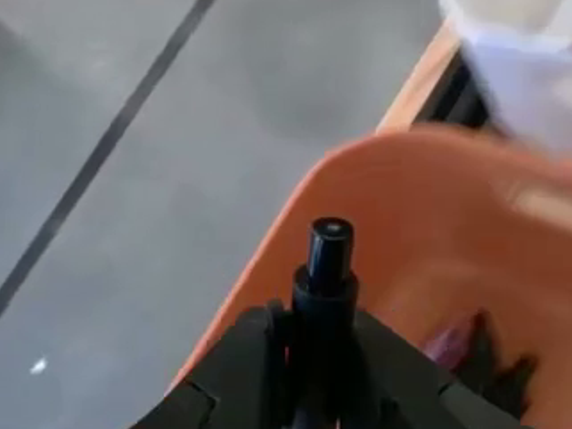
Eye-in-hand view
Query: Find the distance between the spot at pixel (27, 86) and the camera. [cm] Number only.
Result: 205.8
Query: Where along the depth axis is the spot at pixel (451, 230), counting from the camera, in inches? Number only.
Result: 8.2
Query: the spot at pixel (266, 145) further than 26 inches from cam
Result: yes
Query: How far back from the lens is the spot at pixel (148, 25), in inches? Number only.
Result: 74.1
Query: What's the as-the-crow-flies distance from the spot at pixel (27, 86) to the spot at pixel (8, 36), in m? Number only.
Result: 0.367
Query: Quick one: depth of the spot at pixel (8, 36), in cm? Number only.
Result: 226.6
